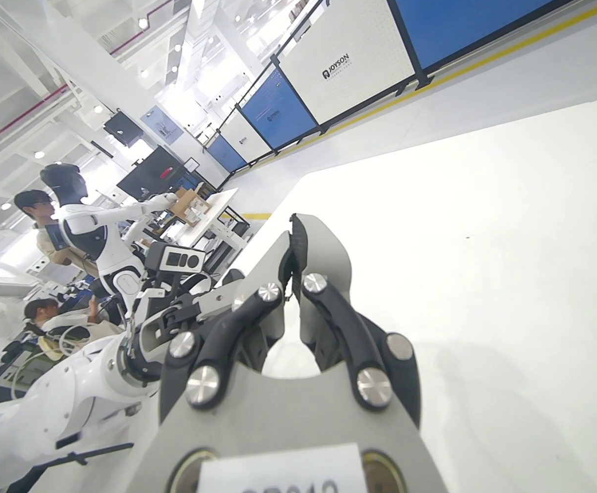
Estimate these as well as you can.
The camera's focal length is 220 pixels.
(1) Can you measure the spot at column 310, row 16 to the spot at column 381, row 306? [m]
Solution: Roughly 3.039 meters
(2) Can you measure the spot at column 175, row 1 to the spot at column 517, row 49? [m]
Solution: Roughly 5.079 meters
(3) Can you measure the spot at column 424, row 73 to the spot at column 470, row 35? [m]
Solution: Roughly 0.397 meters
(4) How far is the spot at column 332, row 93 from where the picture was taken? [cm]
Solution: Roughly 253.0 centimeters
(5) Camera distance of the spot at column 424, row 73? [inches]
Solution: Roughly 75.1 inches
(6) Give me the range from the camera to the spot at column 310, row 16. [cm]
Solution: Roughly 207.1 centimeters
